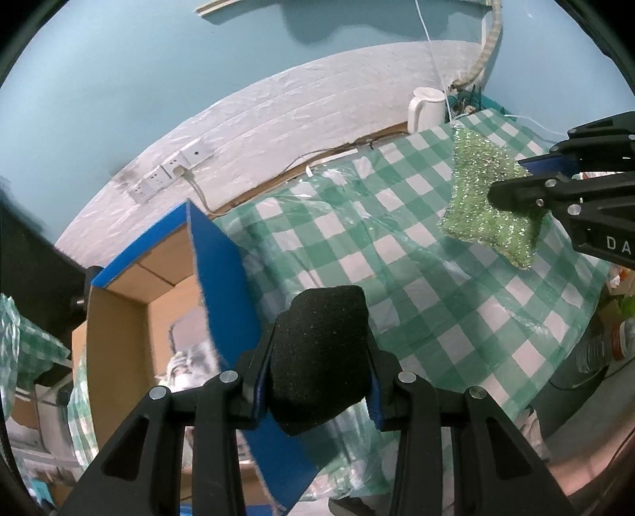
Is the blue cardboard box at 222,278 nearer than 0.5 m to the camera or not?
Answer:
yes
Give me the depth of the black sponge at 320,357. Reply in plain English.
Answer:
The black sponge at 320,357 is at a depth of 0.083 m.
